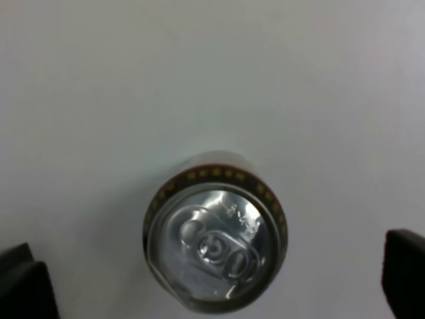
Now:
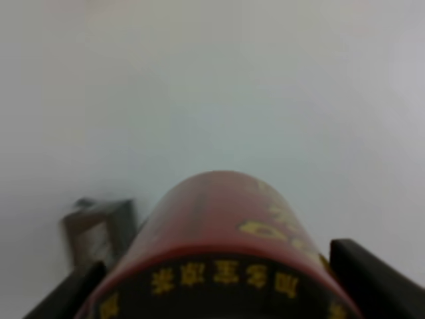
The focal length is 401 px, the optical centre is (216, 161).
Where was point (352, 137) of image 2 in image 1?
[259, 122]
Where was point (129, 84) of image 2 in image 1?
out of view
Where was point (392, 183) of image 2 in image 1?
[315, 164]
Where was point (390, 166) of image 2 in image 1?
[308, 146]
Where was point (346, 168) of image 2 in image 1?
[260, 159]
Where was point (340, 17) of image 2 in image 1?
out of view
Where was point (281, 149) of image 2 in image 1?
[183, 153]
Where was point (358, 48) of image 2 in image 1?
[241, 18]
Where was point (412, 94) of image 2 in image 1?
[314, 58]
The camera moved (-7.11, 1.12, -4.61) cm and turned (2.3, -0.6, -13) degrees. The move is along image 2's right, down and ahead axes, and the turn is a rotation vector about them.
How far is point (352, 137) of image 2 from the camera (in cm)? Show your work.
Match in image 1: (259, 122)
Lens distortion: small
Corrected for the turn = (259, 122) rotated by (-2.3, 0.6, 13) degrees = (269, 149)
Parallax in x = 269 - 352 = -83 px
Pixels from centre = 269 - 216 = 53 px
Depth = (focal length × move right - pixels from centre × move ahead) / parallax = (401 × (-7.11) - 53 × (-4.61)) / (-83) = (-2851.11 - (-244.33)) / (-83) = -2606.78 / (-83) = 31.4 cm
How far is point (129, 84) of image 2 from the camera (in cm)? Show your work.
Match in image 1: out of view, so can't triangulate
Depth ≈ 33.0 cm
